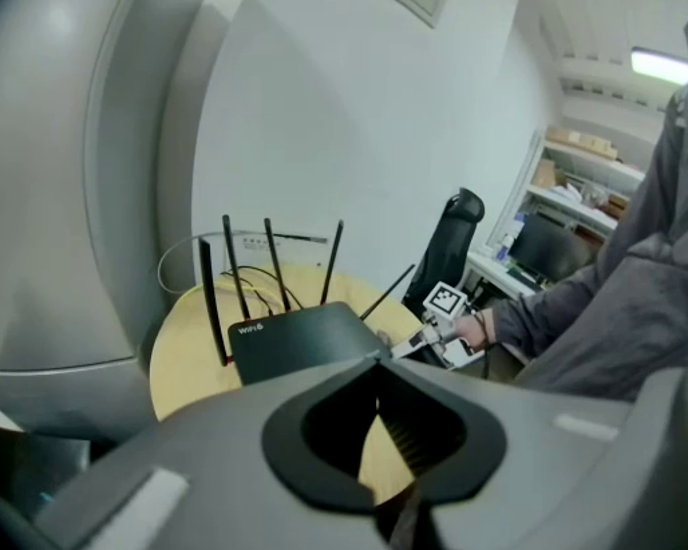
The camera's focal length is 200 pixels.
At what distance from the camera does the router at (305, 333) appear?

35.7 cm

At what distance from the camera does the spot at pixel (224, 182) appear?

45.9 cm

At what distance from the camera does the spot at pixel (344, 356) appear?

33.4 cm

